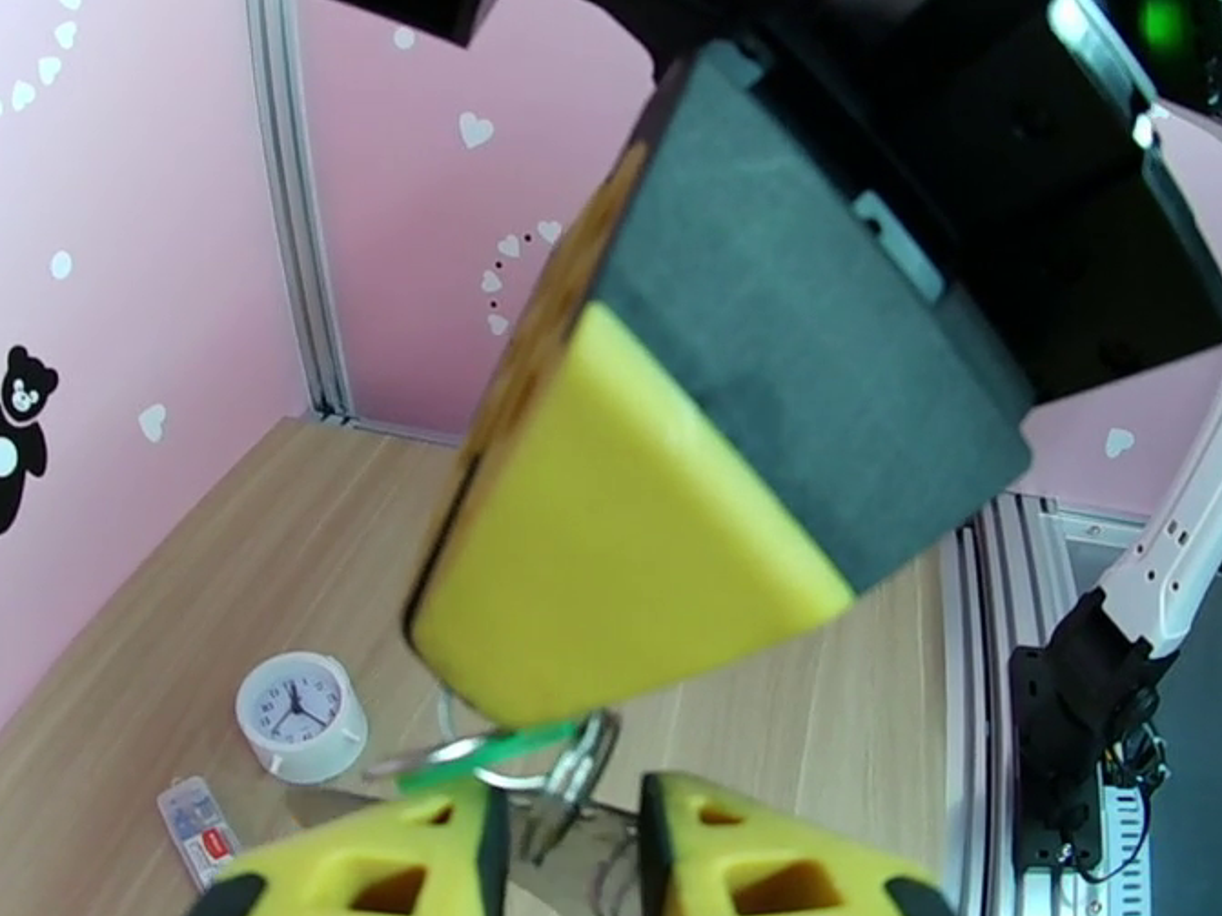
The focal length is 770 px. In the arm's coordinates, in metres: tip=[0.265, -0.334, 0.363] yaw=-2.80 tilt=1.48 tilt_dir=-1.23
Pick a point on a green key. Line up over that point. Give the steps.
Green key: at (488, 753)
Spot straight below the gripper: (590, 798)
Error right in the picture ≈ -0.010 m
Error up in the picture ≈ -0.005 m (measured parallel to the ground, though from here the point appears above the landing spot)
Picture right, in the arm's axes = (cos(yaw), sin(yaw)) = (cos(-2.80), sin(-2.80)) = (-0.942, -0.335)
Picture up, in the arm's axes = (-sin(yaw), cos(yaw)) = (0.335, -0.942)
Move = error right × picture right + error up × picture up = -0.010 × (-0.942, -0.335) + (-0.005) × (0.335, -0.942) = (0.008, 0.008) m
Target = tip + move = (0.265, -0.334) + (0.008, 0.008) = (0.273, -0.326) m
Length of the move = √(0.008² + 0.008²) = 0.011 m
Lined up before moving (within 0.02 m)? 0.011 < 0.02, so yes
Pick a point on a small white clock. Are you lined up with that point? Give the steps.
Small white clock: at (299, 714)
Spot straight below the gripper: (590, 798)
Error right in the picture ≈ -0.200 m
Error up in the picture ≈ 0.238 m
Picture right, in the arm's axes = (cos(yaw), sin(yaw)) = (cos(-2.80), sin(-2.80)) = (-0.942, -0.335)
Picture up, in the arm's axes = (-sin(yaw), cos(yaw)) = (0.335, -0.942)
Move = error right × picture right + error up × picture up = -0.200 × (-0.942, -0.335) + 0.238 × (0.335, -0.942) = (0.268, -0.157) m
Target = tip + move = (0.265, -0.334) + (0.268, -0.157) = (0.533, -0.491) m
Length of the move = √(0.268² + (-0.157)²) = 0.311 m
Lined up (within 0.02 m)? 0.311 ≥ 0.02, so no
